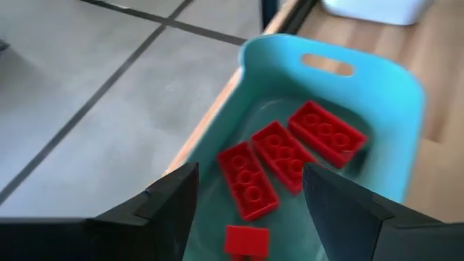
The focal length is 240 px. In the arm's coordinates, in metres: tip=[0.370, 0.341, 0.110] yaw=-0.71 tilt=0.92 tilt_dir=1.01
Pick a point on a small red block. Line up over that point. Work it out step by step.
Small red block: pixel (246, 240)
Spot straight below the gripper: (270, 221)
Offset right in the image ≈ -0.017 m
Offset up in the image ≈ -0.019 m
Image right, in the arm's axes = (cos(yaw), sin(yaw)) = (cos(-0.71), sin(-0.71)) = (0.758, -0.652)
Image up, in the arm's axes = (-sin(yaw), cos(yaw)) = (0.652, 0.758)
Move = offset right * image right + offset up * image up = -0.017 * (0.758, -0.652) + (-0.019) * (0.652, 0.758) = (-0.025, -0.003) m
Goal = tip + move = (0.370, 0.341) + (-0.025, -0.003) = (0.345, 0.338) m
Length of the move = sqrt((-0.025)^2 + (-0.003)^2) = 0.025 m
Lined up already (within 0.02 m)? 0.025 >= 0.02, so no
